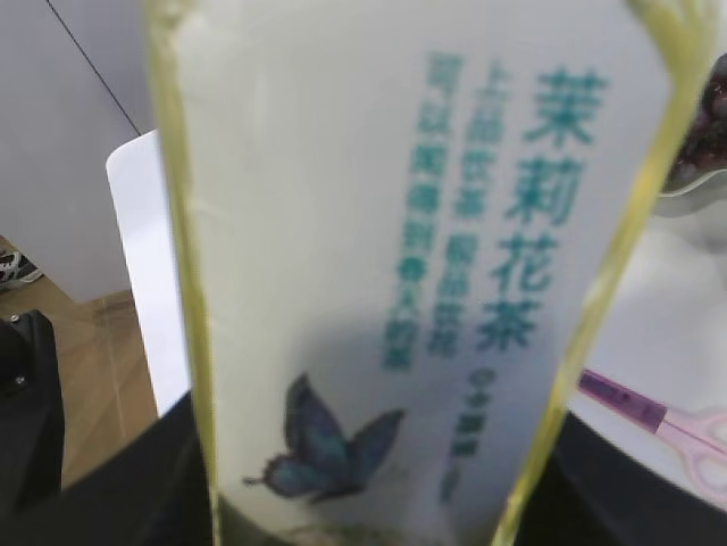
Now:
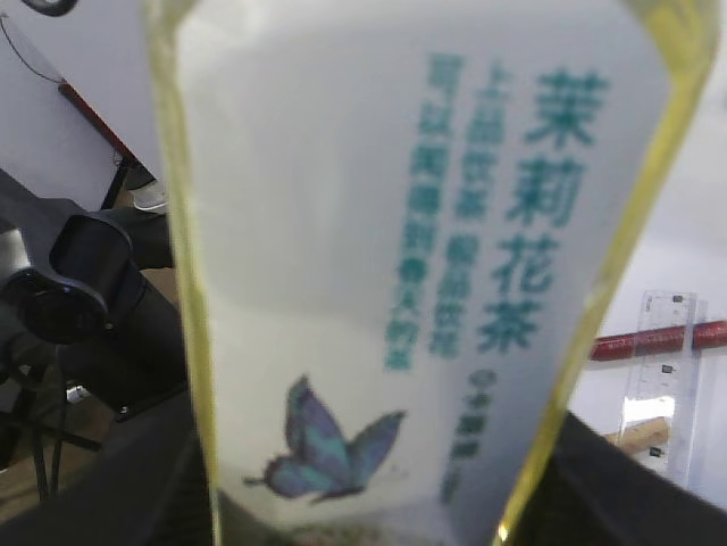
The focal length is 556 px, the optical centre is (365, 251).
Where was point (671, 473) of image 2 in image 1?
hidden
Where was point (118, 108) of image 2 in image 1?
out of view
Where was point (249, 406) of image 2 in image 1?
moved
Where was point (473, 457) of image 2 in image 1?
moved
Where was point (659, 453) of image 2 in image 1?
hidden
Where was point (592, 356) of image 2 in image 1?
hidden
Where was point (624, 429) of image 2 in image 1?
hidden
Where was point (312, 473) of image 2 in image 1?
moved
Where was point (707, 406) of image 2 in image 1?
hidden
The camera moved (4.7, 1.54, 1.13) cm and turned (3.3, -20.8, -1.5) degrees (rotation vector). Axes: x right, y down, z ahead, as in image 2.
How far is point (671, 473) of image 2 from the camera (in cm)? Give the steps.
Same point in image 1: hidden, so can't triangulate
Depth ≈ 30.0 cm
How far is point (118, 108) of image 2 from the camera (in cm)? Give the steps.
Same point in image 1: out of view, so can't triangulate
Depth ≈ 111.2 cm
